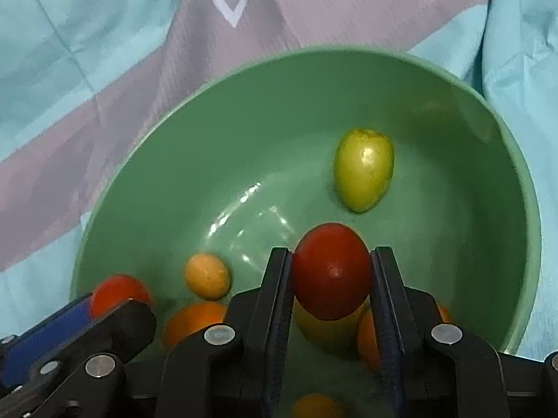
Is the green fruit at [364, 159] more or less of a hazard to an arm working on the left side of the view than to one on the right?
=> less
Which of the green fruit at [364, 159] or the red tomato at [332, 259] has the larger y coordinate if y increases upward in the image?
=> the green fruit
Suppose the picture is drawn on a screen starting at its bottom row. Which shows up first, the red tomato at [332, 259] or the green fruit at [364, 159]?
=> the red tomato
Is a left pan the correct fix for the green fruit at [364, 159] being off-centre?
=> no
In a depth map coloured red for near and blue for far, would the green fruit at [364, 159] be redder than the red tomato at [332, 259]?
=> no
